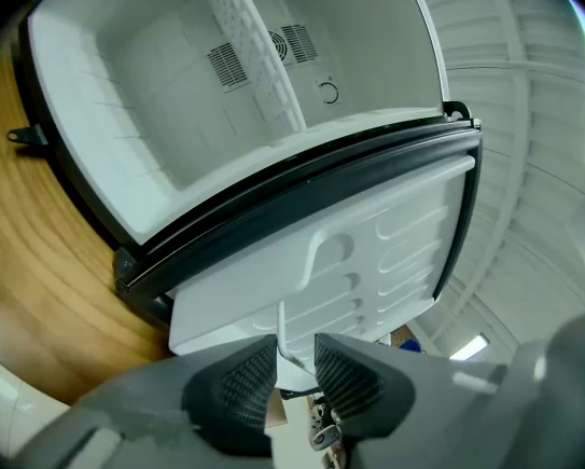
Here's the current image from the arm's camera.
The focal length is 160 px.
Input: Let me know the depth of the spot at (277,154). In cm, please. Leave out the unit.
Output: 14.8
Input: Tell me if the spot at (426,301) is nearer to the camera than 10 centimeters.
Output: No.
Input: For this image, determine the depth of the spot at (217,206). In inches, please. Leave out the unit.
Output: 4.7
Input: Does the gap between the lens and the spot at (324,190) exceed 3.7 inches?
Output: Yes.
